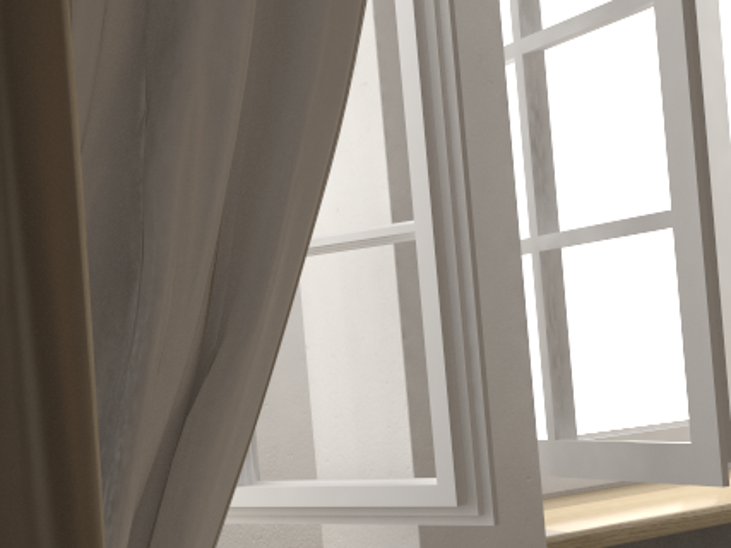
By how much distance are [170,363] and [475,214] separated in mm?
759

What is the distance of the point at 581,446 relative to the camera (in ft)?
6.73

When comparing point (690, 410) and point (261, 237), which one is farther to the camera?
point (690, 410)

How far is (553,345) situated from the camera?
6.96 feet

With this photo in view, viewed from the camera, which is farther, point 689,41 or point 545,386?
point 545,386

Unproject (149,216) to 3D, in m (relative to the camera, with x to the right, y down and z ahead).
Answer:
(-0.17, -0.05, 1.20)

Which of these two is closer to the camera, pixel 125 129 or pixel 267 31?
pixel 125 129

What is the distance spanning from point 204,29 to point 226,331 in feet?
0.81

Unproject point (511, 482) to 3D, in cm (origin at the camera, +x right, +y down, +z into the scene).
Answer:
(18, 26, 188)

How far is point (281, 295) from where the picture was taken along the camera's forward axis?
128 cm

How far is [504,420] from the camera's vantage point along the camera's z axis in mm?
1884

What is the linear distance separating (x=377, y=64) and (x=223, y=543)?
27.0 inches

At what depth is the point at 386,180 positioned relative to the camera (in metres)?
1.81

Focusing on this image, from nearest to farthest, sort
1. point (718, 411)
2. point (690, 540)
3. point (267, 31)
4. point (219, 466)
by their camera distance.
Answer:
point (219, 466), point (267, 31), point (718, 411), point (690, 540)

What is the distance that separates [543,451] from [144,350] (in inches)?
42.0

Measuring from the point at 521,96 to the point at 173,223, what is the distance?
3.39 feet

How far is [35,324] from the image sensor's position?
101 centimetres

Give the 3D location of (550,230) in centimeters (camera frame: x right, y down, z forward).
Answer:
(25, -6, 214)

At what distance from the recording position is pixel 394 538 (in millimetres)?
1826

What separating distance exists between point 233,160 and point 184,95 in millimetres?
115

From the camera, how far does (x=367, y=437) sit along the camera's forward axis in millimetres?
1862

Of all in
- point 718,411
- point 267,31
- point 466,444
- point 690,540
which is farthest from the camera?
point 690,540

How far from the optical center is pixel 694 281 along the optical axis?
6.02ft
